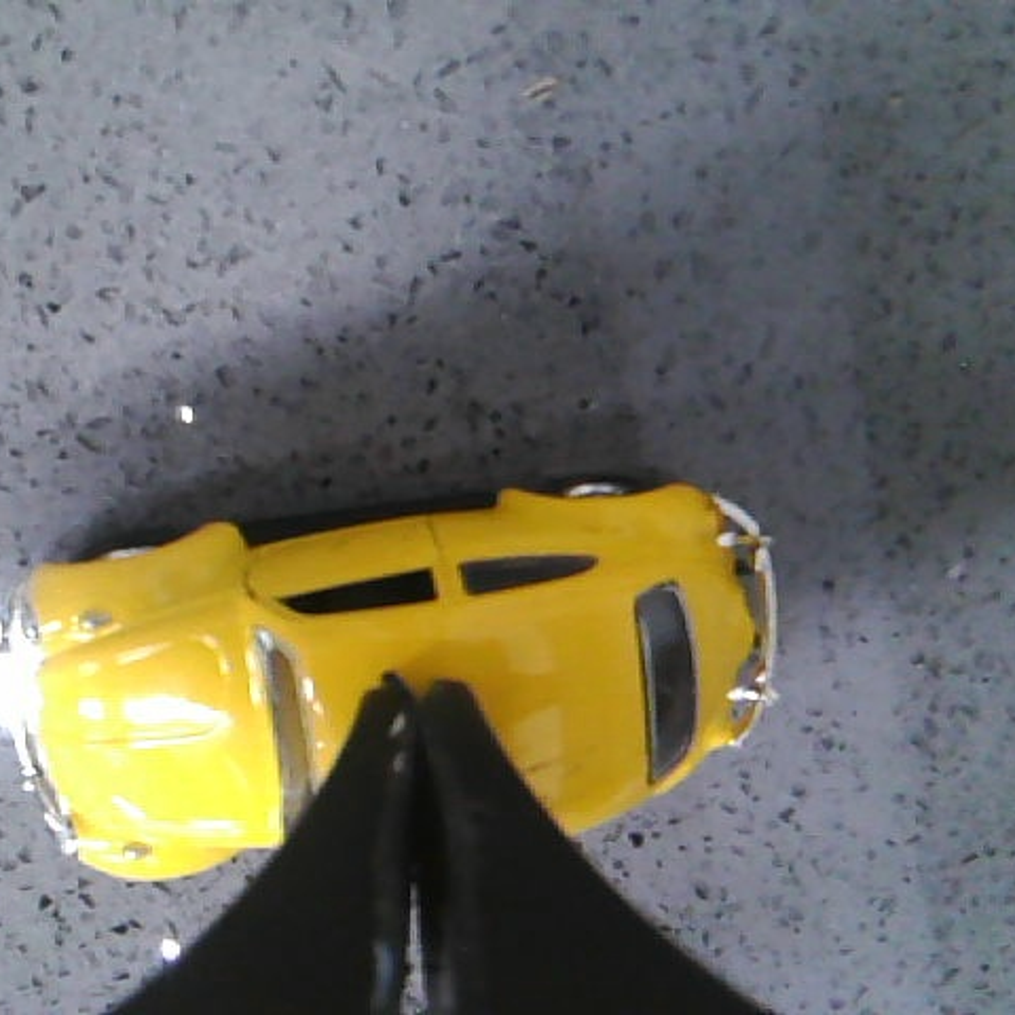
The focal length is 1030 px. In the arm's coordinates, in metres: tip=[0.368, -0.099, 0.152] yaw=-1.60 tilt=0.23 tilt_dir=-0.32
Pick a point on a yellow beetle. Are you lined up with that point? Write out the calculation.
Yellow beetle: at (197, 671)
Where the gripper would land: (404, 638)
Gap right in the image ≈ -0.027 m
Gap up in the image ≈ 0.008 m (measured in the arm's xy plane; from this camera angle, the point appears below the landing spot)
Image right, in the arm's axes = (cos(yaw), sin(yaw)) = (cos(-1.60), sin(-1.60)) = (-0.029, -1.000)
Image up, in the arm's axes = (-sin(yaw), cos(yaw)) = (1.000, -0.029)
Move = gap right * image right + gap up * image up = -0.027 * (-0.029, -1.000) + 0.008 * (1.000, -0.029) = (0.009, 0.027) m
Goal = tip + move = (0.368, -0.099) + (0.009, 0.027) = (0.377, -0.072) m
Length of the move = sqrt(0.009^2 + 0.027^2) = 0.028 m
Lined up (within 0.02 m)? 0.028 >= 0.02, so no
